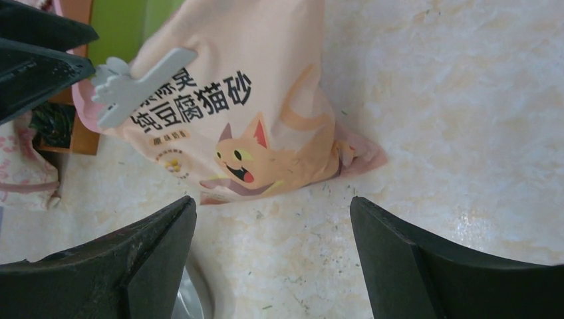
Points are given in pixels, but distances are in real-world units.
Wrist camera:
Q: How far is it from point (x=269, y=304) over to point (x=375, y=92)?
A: 0.315 metres.
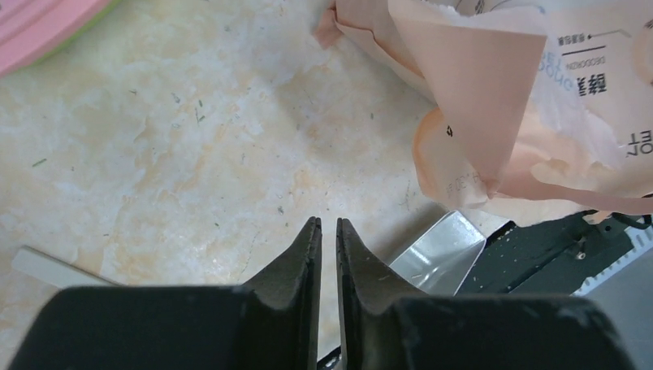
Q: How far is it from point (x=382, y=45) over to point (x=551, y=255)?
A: 0.312 metres.
